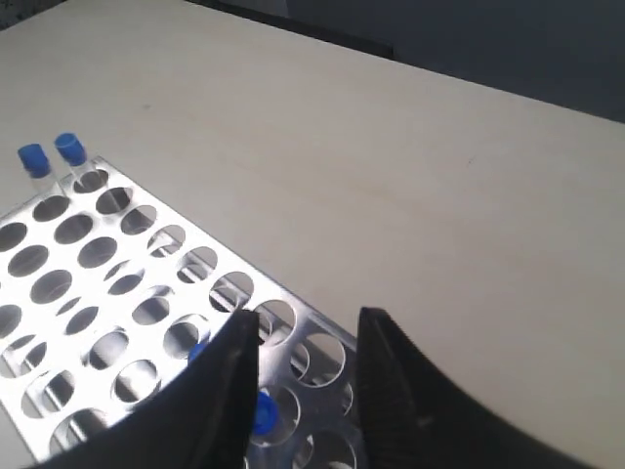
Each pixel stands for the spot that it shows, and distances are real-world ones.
What's the length of the vector from the spot at pixel (49, 36) to the spot at pixel (256, 167)? Answer: approx. 484 mm
Need depth of the spot at pixel (572, 55) from the camera. Answer: approx. 664 mm
Roughly how far is the spot at pixel (352, 304) from the spot at pixel (286, 385) in the actual scene? Answer: approx. 127 mm
What is the distance between the camera and the spot at pixel (256, 167)? Answer: approx. 414 mm
What's the range from the camera to the spot at pixel (352, 304)? Answer: approx. 303 mm
How far back from the lens is the spot at pixel (281, 166)? Answer: approx. 409 mm
